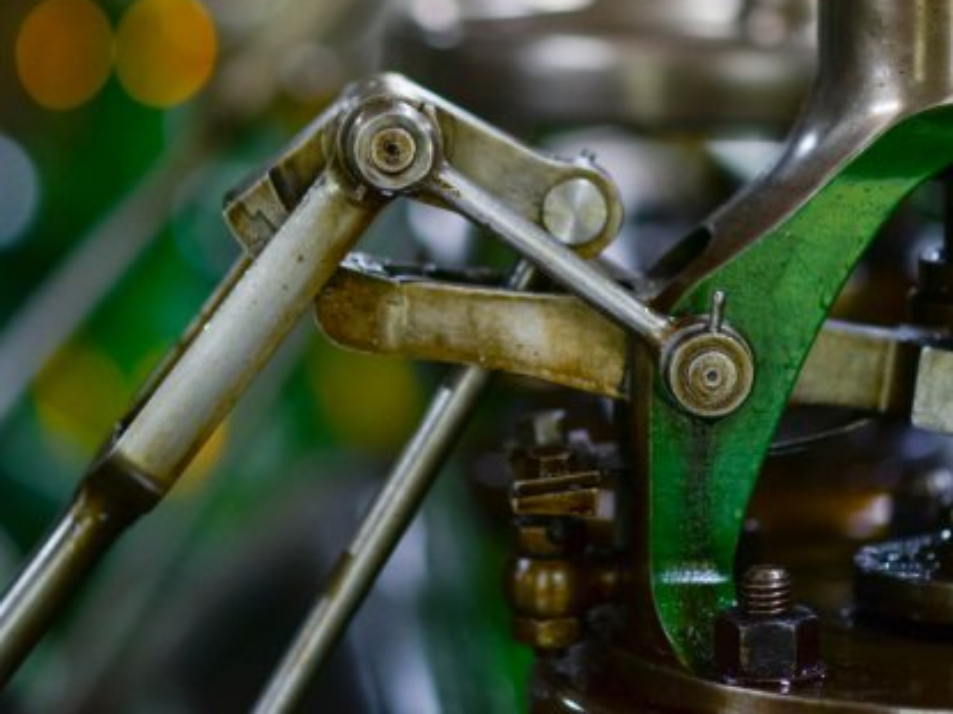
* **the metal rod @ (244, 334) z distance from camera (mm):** 883
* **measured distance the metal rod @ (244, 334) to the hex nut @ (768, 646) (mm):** 175
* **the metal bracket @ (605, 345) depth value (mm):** 904
